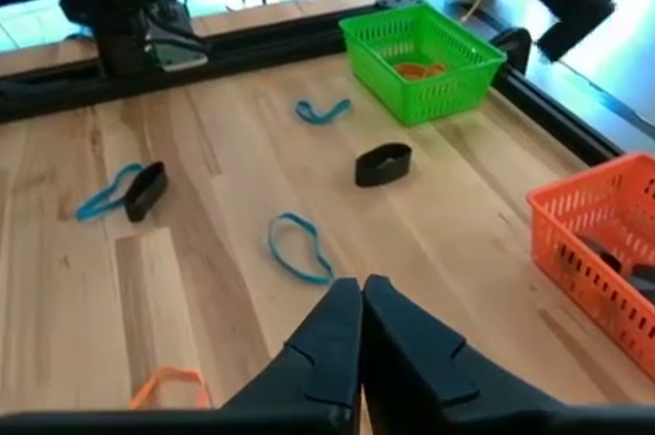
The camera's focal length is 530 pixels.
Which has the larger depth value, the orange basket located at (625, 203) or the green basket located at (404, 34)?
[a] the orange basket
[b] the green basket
b
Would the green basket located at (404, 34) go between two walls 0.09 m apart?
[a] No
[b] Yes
a
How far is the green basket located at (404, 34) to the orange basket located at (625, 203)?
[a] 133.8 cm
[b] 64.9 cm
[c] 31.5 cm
c
